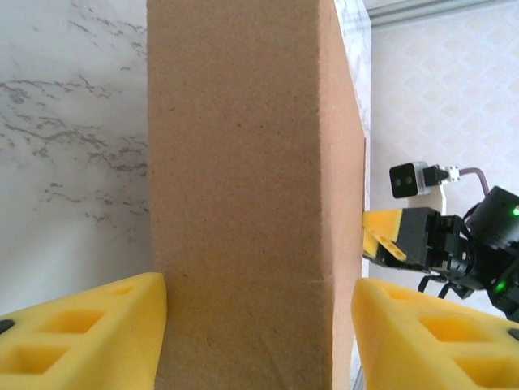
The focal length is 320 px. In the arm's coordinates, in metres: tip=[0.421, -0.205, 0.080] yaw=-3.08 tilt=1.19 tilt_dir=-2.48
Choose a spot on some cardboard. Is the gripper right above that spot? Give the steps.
Cardboard: pixel (256, 168)
Spot straight below the gripper: (110, 269)
Offset right in the picture ≈ -0.013 m, after correcting for the viewing angle (in raw pixels, the point is right of the landing spot)
Offset up in the picture ≈ 0.036 m
Picture right, in the arm's axes = (cos(yaw), sin(yaw)) = (cos(-3.08), sin(-3.08)) = (-0.998, -0.062)
Picture up, in the arm's axes = (-sin(yaw), cos(yaw)) = (0.062, -0.998)
Move = offset right × picture right + offset up × picture up = -0.013 × (-0.998, -0.062) + 0.036 × (0.062, -0.998) = (0.015, -0.035) m
Goal = tip + move = (0.421, -0.205) + (0.015, -0.035) = (0.436, -0.240) m
Length of the move = √(0.015² + (-0.035)²) = 0.038 m
Lined up (within 0.02 m)? 0.038 ≥ 0.02, so no
